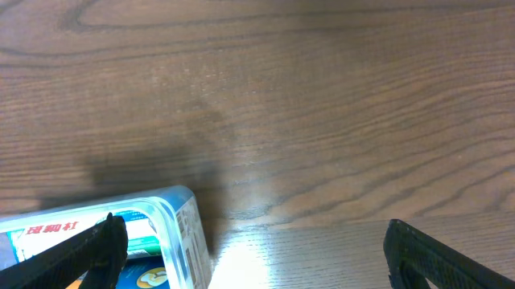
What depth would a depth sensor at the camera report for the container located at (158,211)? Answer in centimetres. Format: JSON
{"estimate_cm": 18.5}
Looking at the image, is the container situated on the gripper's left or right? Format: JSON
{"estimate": "left"}
